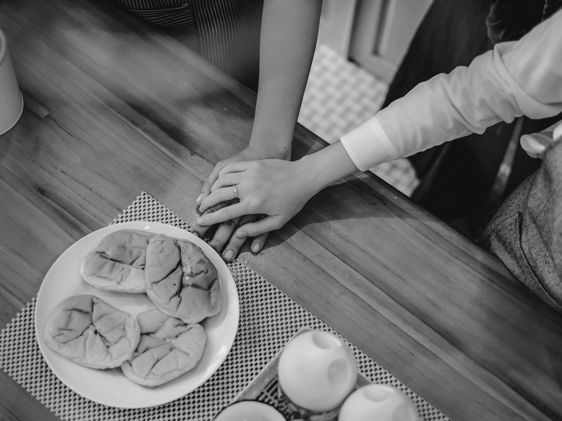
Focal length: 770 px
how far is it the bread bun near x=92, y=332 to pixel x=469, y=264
50.7 cm
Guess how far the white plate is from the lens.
97.2 cm
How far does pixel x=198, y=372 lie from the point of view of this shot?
93.2 cm
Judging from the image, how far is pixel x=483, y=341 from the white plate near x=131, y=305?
45.6 cm
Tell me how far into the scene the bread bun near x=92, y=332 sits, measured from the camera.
92.5 cm
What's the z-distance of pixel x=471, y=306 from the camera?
102.1 cm
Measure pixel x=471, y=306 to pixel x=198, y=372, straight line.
37.2 cm
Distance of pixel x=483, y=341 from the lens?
100.1 cm
